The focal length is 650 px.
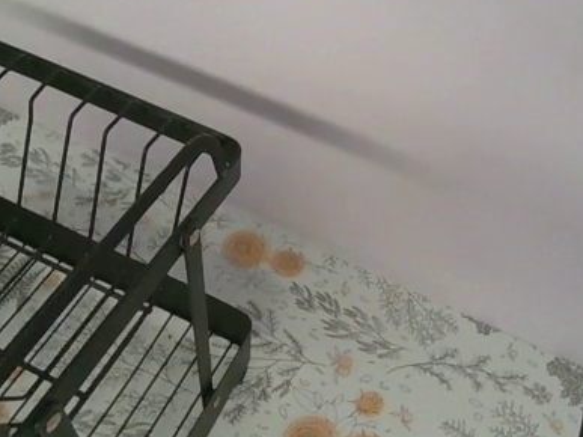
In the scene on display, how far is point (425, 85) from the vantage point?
396 mm

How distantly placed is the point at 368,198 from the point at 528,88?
0.533ft

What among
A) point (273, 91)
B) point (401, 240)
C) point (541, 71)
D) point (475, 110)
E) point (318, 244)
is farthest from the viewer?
point (318, 244)

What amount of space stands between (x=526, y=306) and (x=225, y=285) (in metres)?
0.245

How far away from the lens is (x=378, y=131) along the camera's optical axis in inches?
17.38

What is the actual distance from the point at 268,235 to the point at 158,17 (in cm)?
21.3

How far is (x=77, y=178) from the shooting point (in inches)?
24.19

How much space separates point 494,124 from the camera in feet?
1.285

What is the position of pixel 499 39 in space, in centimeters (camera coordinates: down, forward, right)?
(-9.8, 35.3, 11.4)

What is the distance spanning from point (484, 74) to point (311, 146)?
5.99 inches

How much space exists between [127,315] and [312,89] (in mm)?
236

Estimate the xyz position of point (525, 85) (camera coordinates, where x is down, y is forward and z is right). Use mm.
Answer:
(-75, 364, 132)

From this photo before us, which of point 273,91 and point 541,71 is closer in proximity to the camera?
point 541,71

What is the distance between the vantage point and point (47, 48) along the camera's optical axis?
555 millimetres

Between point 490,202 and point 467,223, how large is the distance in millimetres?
30

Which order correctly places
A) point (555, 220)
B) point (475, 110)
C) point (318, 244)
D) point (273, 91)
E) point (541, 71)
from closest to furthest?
point (541, 71) < point (475, 110) < point (555, 220) < point (273, 91) < point (318, 244)

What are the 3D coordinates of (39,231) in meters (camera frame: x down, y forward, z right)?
(0.010, 0.502, -0.194)

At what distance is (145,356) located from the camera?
502mm

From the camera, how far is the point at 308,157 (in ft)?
1.622

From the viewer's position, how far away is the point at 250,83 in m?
0.467

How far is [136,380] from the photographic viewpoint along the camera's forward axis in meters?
0.492

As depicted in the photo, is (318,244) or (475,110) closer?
(475,110)
